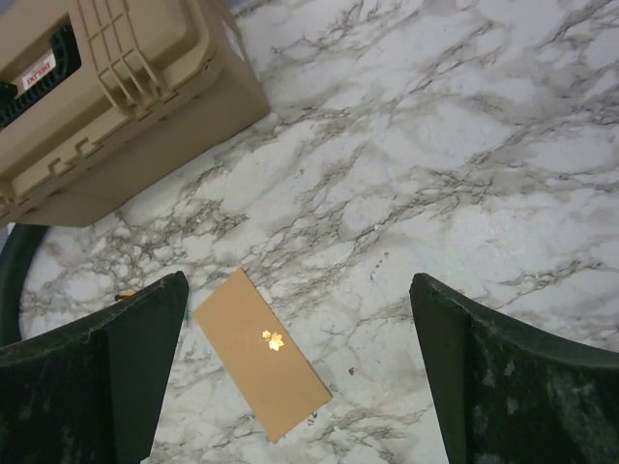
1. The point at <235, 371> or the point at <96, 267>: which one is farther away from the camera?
the point at <96, 267>
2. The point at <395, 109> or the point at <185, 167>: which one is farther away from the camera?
the point at <185, 167>
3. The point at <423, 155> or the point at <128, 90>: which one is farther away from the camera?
the point at <423, 155>
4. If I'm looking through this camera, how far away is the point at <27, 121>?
434 millimetres
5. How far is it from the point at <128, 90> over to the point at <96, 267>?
391 millimetres
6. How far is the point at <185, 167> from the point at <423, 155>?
374 millimetres
